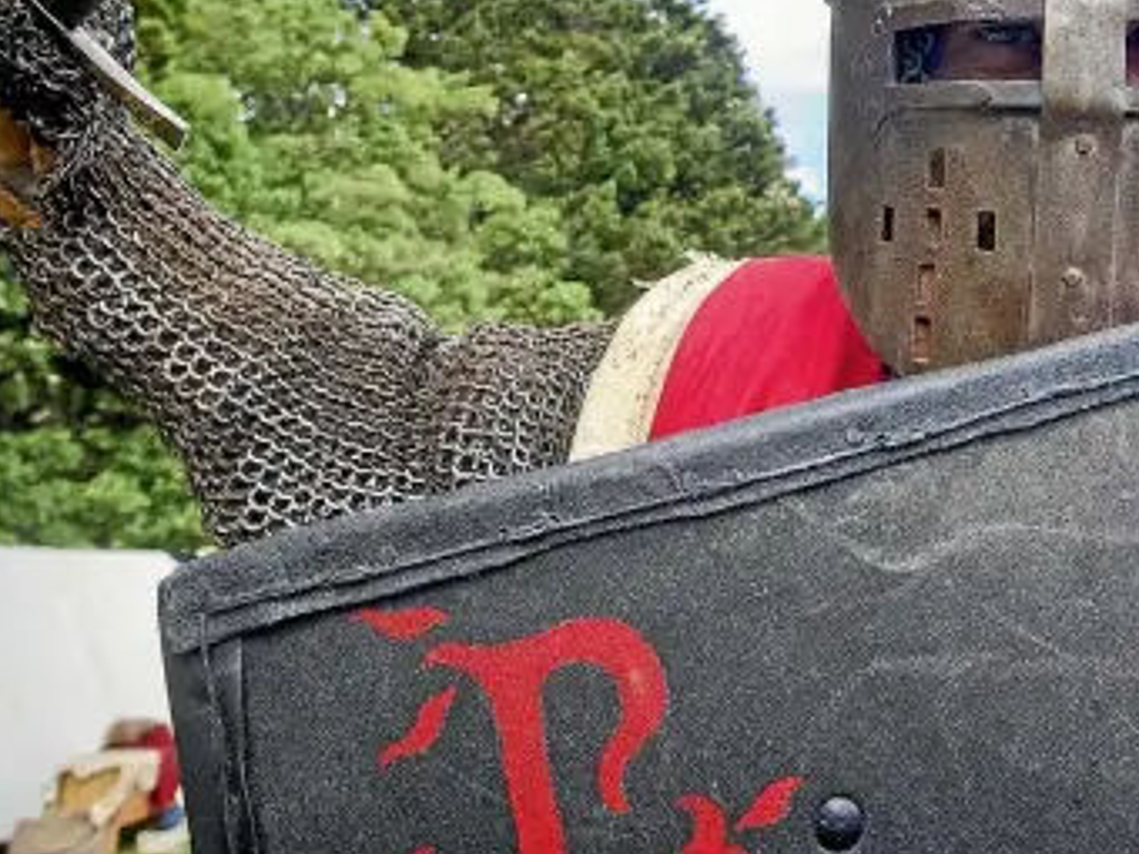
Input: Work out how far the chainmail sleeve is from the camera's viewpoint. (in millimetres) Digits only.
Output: 1245
